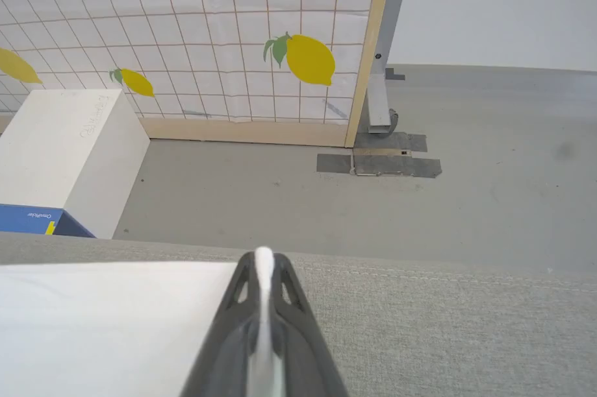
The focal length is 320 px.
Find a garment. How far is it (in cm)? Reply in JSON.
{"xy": [20, 350], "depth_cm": 18.1}
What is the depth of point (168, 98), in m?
0.645
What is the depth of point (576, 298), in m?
0.191
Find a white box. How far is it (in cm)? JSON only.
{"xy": [59, 161], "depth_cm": 56.8}
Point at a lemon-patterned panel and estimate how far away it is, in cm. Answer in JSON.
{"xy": [162, 52], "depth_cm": 55.4}
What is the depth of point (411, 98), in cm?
72.8
